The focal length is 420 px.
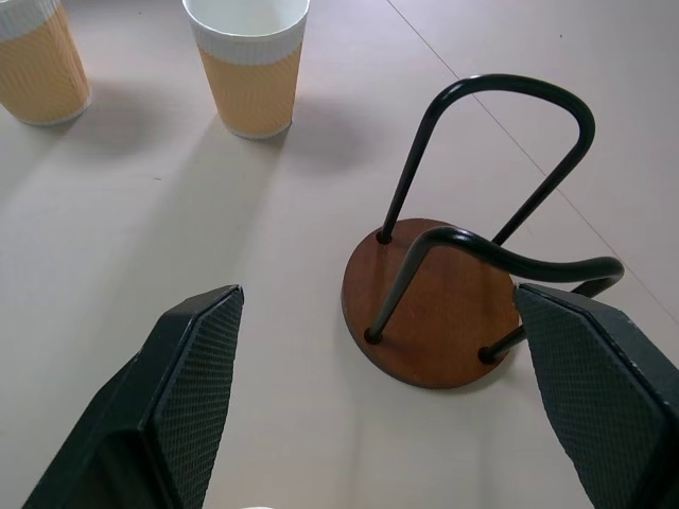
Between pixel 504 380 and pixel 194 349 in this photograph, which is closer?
pixel 194 349

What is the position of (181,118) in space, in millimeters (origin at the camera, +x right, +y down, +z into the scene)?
(-111, -98, 300)

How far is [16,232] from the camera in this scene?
244 mm

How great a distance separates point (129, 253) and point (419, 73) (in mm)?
265

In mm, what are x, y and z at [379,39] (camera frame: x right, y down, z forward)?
(38, -188, 364)

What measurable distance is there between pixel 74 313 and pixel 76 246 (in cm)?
4.2

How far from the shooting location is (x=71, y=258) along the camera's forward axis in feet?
0.788

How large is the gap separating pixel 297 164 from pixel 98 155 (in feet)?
0.436

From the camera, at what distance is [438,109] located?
0.577ft

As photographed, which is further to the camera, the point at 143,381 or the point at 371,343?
the point at 371,343

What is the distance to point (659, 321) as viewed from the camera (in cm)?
26.6

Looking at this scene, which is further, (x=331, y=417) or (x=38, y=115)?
(x=38, y=115)

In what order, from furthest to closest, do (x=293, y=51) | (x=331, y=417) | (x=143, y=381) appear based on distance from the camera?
1. (x=293, y=51)
2. (x=331, y=417)
3. (x=143, y=381)

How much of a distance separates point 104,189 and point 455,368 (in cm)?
24.0

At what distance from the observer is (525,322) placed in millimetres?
99

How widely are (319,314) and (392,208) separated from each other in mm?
73

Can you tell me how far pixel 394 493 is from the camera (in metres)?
0.202

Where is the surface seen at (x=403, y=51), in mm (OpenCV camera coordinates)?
(59, -176, 361)

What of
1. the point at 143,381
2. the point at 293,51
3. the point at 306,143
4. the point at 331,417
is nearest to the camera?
the point at 143,381

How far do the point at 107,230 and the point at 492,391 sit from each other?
0.796ft

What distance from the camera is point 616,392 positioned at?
0.066 metres

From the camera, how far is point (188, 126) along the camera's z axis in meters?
0.297

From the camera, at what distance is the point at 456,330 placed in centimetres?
24.0
